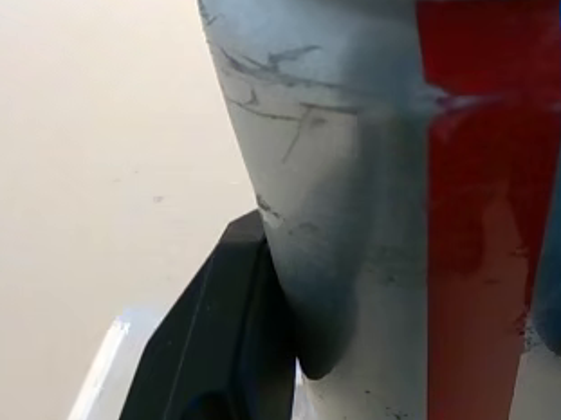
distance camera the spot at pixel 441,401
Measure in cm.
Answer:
The camera is 9.3cm from the spot at pixel 441,401.
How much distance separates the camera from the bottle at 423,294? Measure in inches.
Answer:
It's 3.1in away.
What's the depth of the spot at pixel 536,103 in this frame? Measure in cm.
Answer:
Roughly 5.9cm from the viewpoint.
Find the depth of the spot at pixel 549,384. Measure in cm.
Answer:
9.6cm, roughly.
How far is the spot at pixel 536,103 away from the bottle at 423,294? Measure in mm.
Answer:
roughly 28mm
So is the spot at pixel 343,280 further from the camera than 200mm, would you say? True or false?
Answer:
False.
